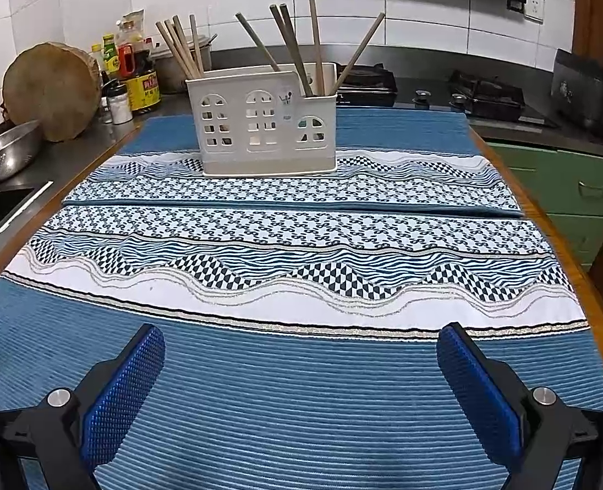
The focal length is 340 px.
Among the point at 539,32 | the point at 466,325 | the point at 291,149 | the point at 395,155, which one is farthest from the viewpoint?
the point at 539,32

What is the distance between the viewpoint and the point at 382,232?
35.1 cm

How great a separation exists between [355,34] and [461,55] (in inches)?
16.15

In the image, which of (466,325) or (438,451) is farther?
(466,325)

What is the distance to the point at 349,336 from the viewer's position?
257 mm

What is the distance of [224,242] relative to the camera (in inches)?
13.90

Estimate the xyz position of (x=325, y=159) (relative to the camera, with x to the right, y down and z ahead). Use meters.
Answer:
(0.033, -0.116, 0.448)

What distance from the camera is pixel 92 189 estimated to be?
46.2 centimetres

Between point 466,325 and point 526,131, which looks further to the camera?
point 526,131

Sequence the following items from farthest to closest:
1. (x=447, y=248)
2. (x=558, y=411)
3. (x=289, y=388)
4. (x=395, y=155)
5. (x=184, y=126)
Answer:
(x=184, y=126)
(x=395, y=155)
(x=447, y=248)
(x=289, y=388)
(x=558, y=411)

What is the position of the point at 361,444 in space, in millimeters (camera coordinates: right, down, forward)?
(39, 129, 189)

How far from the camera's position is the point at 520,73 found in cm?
101.1

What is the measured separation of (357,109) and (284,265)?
43.0cm

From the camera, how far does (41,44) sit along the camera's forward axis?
58.5 centimetres

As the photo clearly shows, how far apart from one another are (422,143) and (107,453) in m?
0.57

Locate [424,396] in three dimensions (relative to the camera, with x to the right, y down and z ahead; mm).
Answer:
(86, 107, 211)

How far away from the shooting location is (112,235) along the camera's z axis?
37.4 cm

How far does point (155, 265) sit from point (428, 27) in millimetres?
1225

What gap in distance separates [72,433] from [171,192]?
16.33 inches

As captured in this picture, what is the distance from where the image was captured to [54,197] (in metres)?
0.49

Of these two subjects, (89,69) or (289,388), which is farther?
(89,69)

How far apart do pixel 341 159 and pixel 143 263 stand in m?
0.31

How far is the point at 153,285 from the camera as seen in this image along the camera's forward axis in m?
0.31
